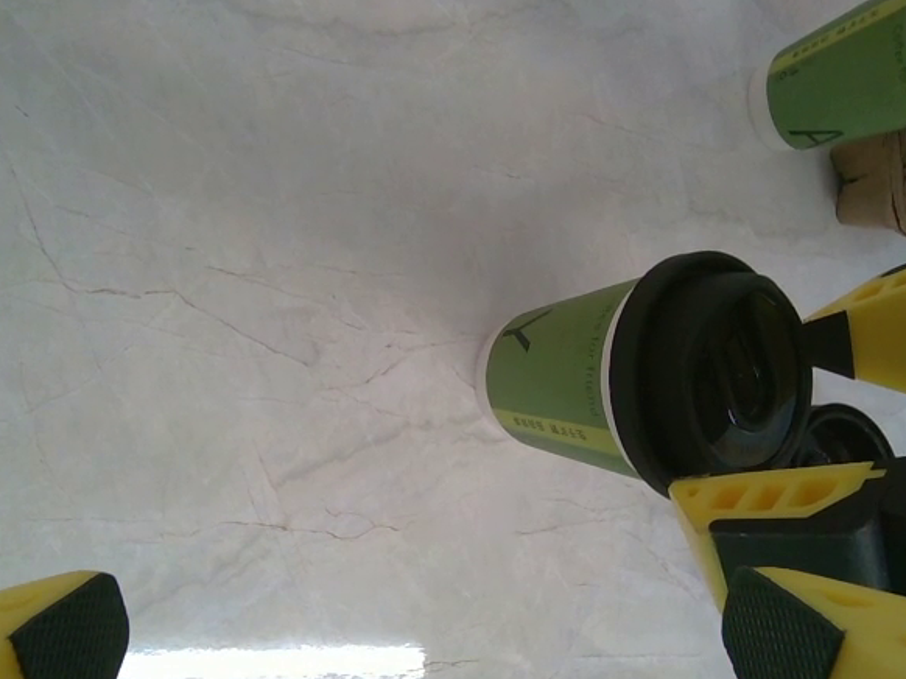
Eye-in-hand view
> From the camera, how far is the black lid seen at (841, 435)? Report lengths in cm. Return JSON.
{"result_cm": 36.3}
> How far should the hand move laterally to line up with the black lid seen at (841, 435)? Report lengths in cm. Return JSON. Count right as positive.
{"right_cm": 25.3}
